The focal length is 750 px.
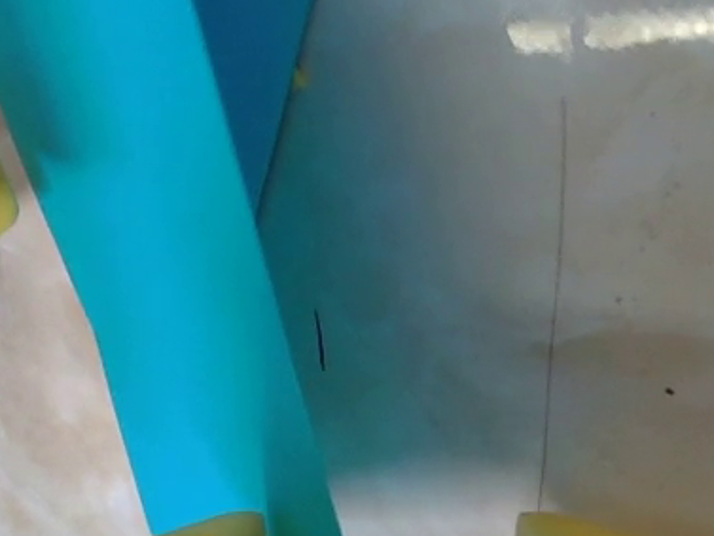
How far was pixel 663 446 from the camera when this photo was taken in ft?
0.274

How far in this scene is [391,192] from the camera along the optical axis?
9.8cm

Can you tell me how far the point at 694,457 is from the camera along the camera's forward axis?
0.082 m

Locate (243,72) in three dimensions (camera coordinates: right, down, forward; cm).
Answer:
(-1.5, -2.5, 9.8)

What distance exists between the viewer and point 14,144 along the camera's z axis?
15.6 cm

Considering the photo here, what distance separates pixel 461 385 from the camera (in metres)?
0.100

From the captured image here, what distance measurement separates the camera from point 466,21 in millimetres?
84

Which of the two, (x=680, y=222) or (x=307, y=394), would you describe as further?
(x=307, y=394)

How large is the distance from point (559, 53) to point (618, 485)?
51 mm

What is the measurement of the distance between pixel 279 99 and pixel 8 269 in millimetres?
104

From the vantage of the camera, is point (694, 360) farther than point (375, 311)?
No

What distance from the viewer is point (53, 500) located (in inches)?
7.81

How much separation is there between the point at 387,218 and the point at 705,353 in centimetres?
4.3

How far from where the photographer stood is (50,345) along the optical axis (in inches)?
6.78

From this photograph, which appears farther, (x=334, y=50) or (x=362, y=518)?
(x=362, y=518)

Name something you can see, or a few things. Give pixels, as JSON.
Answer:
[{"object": "sheet", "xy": [133, 199]}]

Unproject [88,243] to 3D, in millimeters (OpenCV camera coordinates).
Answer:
(-49, -5, 139)
